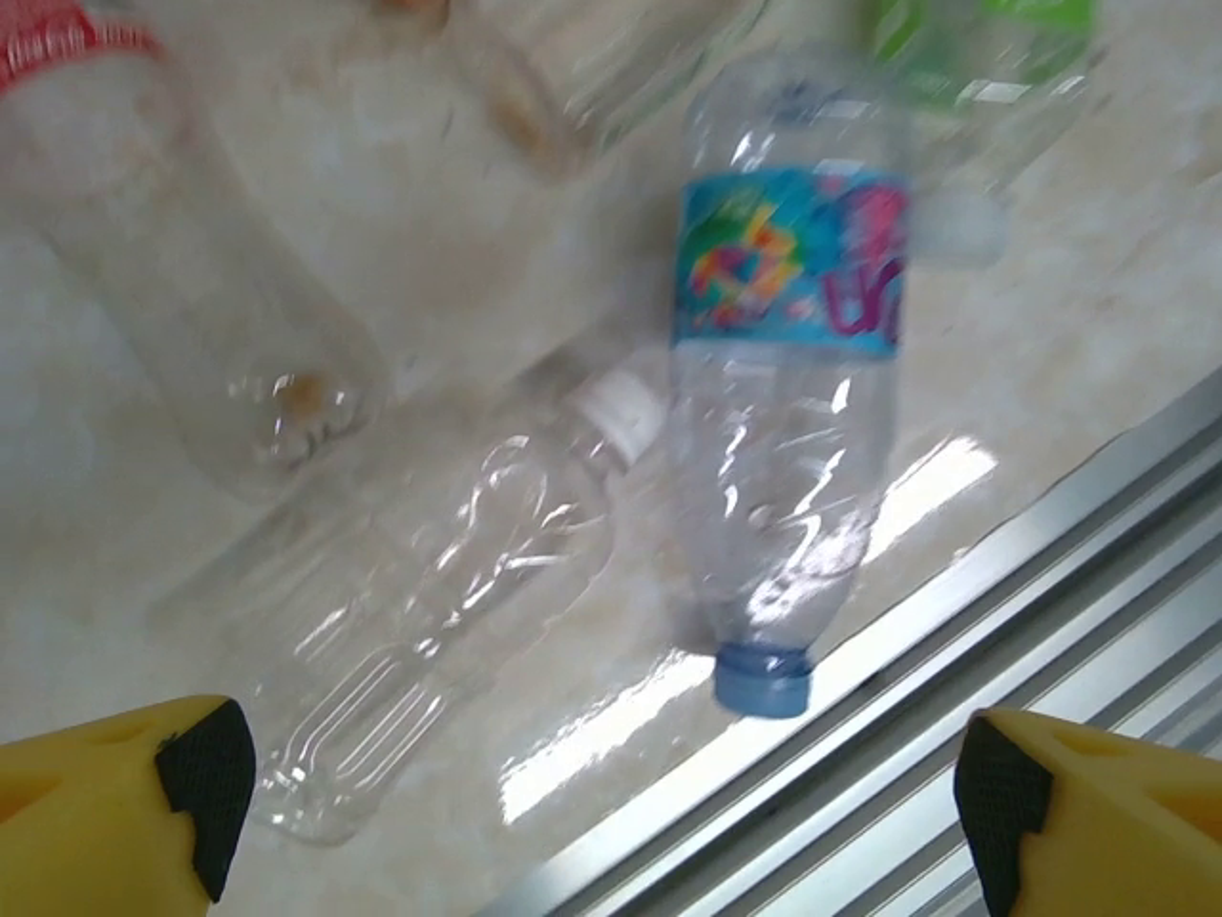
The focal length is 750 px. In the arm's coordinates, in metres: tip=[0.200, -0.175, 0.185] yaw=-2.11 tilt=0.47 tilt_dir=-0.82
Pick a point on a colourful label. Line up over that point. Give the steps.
Colourful label: pixel (789, 262)
Where the gripper would land: (534, 559)
Gap right in the image ~ 0.064 m
Gap up in the image ~ 0.088 m
Image right, in the arm's axes = (cos(yaw), sin(yaw)) = (cos(-2.11), sin(-2.11)) = (-0.513, -0.858)
Image up, in the arm's axes = (-sin(yaw), cos(yaw)) = (0.858, -0.513)
Move = gap right * image right + gap up * image up = 0.064 * (-0.513, -0.858) + 0.088 * (0.858, -0.513) = (0.043, -0.100) m
Target = tip + move = (0.200, -0.175) + (0.043, -0.100) = (0.243, -0.275) m
Length of the move = sqrt(0.043**2 + (-0.100)**2) = 0.109 m
Already lined up (within 0.02 m)? 0.109 >= 0.02, so no
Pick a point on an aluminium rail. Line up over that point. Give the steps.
Aluminium rail: pixel (993, 631)
Where the gripper would land: (534, 559)
Gap right in the image ~ 0.178 m
Gap up in the image ~ -0.031 m
Image right, in the arm's axes = (cos(yaw), sin(yaw)) = (cos(-2.11), sin(-2.11)) = (-0.513, -0.858)
Image up, in the arm's axes = (-sin(yaw), cos(yaw)) = (0.858, -0.513)
Move = gap right * image right + gap up * image up = 0.178 * (-0.513, -0.858) + (-0.031) * (0.858, -0.513) = (-0.118, -0.137) m
Target = tip + move = (0.200, -0.175) + (-0.118, -0.137) = (0.082, -0.312) m
Length of the move = sqrt((-0.118)**2 + (-0.137)**2) = 0.181 m
Already lined up (within 0.02 m)? 0.181 >= 0.02, so no
